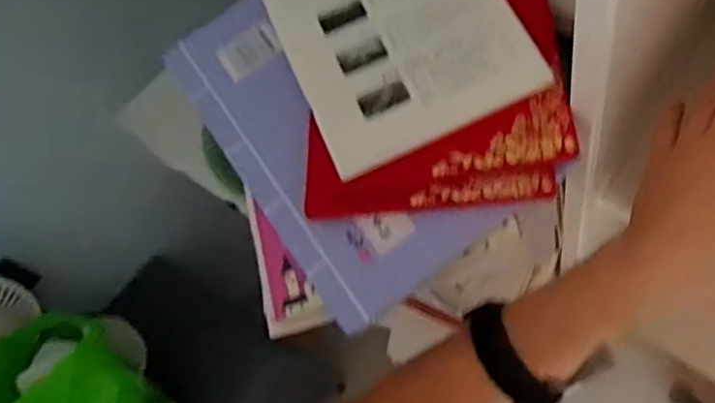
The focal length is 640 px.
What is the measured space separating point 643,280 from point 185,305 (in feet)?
4.29

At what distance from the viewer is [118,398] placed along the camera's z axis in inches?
46.06

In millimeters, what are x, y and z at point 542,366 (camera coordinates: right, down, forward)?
(108, 98, 364)

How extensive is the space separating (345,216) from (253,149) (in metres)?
0.09

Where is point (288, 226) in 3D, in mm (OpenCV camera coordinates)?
(-43, 16, 446)

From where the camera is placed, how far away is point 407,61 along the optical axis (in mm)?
415

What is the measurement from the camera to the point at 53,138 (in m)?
1.12

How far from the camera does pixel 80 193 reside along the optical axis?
1231mm

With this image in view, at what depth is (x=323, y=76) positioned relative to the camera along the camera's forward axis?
0.42m

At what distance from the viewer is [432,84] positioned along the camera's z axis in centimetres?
40.2

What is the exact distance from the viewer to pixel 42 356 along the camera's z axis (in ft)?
3.78

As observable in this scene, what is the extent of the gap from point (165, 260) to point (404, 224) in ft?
3.79

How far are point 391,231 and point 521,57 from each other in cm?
13.9

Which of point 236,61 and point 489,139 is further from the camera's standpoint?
point 236,61

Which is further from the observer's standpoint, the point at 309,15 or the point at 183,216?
the point at 183,216

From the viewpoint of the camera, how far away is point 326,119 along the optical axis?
416 mm

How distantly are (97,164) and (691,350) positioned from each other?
1.01m

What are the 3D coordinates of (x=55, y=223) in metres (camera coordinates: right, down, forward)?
(-0.501, 0.037, 1.227)

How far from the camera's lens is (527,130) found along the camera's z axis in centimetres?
38.2

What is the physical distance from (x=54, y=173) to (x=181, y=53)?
0.73 metres

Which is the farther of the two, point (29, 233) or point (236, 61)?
point (29, 233)

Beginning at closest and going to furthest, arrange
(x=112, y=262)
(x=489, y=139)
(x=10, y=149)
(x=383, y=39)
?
(x=489, y=139) < (x=383, y=39) < (x=10, y=149) < (x=112, y=262)

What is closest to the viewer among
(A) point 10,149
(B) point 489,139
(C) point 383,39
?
(B) point 489,139
